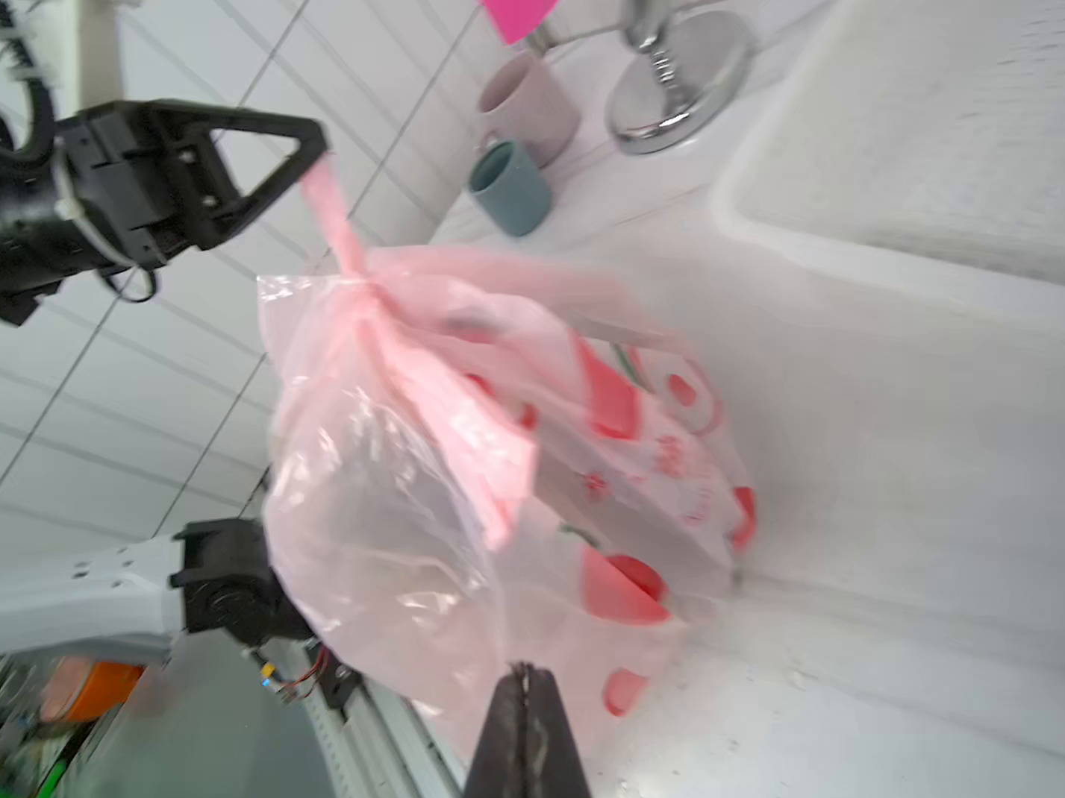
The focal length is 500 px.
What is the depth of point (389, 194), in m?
0.728
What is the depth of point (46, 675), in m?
0.698
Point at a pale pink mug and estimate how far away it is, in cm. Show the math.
Location: (525, 108)
Edge pixels: (494, 75), (565, 146)
Size in the image = √((565 − 494)² + (146 − 75)²) = 100 px
Physical size ≈ 11.8 cm
Depth = focal length × physical size ÷ size in the image = 500 × 11.8 ÷ 100 = 59.0 cm
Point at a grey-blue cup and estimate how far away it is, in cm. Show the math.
Location: (510, 192)
Edge pixels: (483, 152), (537, 225)
Size in the image = √((537 − 483)² + (225 − 152)²) = 91 px
Physical size ≈ 10.1 cm
Depth = focal length × physical size ÷ size in the image = 500 × 10.1 ÷ 91 = 55.5 cm
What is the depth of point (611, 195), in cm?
53.0
